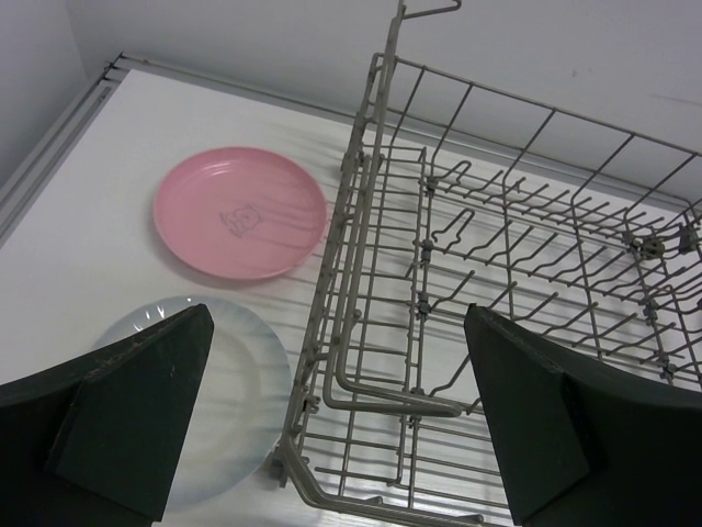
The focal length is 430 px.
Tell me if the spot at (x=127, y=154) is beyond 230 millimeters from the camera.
Yep.
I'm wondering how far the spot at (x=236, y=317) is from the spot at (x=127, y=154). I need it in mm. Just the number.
280
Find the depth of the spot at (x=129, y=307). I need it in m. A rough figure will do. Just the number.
0.43
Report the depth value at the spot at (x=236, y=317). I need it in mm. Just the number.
424
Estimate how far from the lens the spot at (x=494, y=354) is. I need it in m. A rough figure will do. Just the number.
0.12
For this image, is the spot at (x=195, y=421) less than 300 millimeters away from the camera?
Nope.
